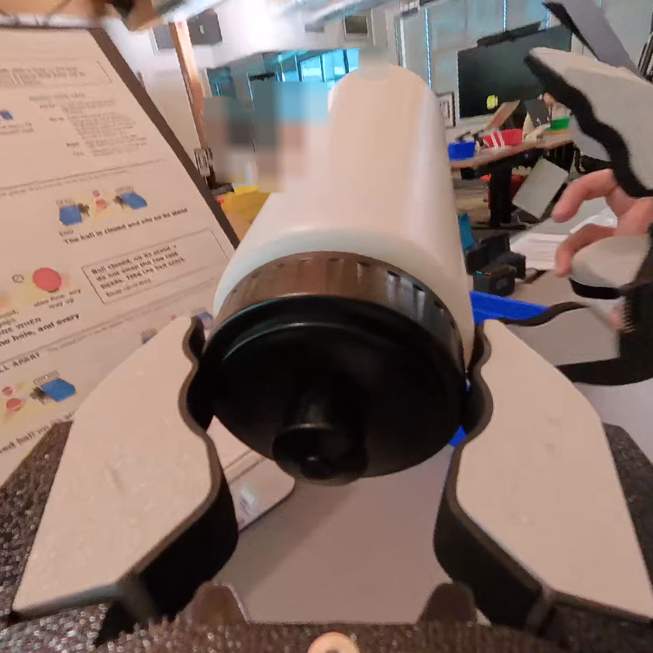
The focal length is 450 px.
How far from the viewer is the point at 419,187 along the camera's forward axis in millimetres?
135

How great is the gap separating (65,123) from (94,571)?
1.502 feet

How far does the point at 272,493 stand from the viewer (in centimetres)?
48.1

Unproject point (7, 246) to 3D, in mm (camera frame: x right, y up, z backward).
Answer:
(-238, 58, -348)

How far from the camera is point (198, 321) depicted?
0.123m

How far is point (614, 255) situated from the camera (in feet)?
0.757

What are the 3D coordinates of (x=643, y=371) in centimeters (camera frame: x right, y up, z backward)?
(15.2, -2.2, -20.9)

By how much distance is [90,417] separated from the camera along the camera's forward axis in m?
0.088

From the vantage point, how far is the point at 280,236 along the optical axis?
0.112 metres

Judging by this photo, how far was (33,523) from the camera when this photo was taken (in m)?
0.067

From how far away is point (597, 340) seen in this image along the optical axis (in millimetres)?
210

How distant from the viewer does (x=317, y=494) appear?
47.3 cm

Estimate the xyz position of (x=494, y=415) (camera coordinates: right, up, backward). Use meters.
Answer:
(0.033, -0.018, -0.086)

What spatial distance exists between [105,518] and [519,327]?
19.9 centimetres
